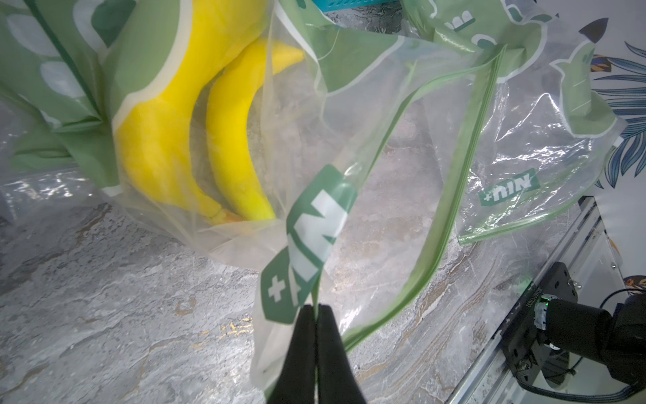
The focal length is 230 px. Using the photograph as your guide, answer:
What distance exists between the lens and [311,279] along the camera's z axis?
9.4cm

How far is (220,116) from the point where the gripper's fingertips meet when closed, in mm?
142

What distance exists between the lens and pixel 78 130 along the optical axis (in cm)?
13.7

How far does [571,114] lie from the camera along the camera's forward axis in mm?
214

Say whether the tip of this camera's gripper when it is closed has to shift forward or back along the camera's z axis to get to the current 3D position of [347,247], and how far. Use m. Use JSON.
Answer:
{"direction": "forward", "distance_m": 0.141}

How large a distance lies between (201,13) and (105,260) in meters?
0.168

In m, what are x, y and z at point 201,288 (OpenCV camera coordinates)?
(-0.094, 0.073, 0.181)

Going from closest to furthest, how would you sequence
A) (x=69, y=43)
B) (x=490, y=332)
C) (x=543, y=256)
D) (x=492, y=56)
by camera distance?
1. (x=69, y=43)
2. (x=492, y=56)
3. (x=490, y=332)
4. (x=543, y=256)

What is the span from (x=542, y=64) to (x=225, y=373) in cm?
38.1

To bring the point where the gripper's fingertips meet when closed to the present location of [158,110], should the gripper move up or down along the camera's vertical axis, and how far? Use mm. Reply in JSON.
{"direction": "up", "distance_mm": 93}

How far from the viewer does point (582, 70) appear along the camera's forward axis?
0.683 feet

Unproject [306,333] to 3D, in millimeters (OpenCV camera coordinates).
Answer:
(-4, 45, 76)

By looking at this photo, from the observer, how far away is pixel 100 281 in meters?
0.158

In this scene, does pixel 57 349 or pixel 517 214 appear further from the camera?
pixel 517 214

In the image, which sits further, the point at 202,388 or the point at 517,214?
the point at 517,214

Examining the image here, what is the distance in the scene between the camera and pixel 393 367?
241 millimetres

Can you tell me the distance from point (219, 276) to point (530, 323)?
42.7 centimetres

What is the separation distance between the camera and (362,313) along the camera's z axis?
0.234 metres

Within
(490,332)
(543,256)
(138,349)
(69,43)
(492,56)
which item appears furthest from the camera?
(543,256)

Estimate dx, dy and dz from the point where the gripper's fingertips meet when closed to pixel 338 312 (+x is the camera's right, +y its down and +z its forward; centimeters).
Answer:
(2.0, 6.2, 12.9)

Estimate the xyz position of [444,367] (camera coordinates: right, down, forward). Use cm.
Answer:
(15.1, 19.7, 26.9)

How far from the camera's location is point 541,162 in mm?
231

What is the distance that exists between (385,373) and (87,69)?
339 mm

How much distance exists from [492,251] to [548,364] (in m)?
0.174

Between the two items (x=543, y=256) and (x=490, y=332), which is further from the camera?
(x=543, y=256)

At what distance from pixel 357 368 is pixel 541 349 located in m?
0.295

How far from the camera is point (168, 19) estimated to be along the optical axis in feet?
0.396
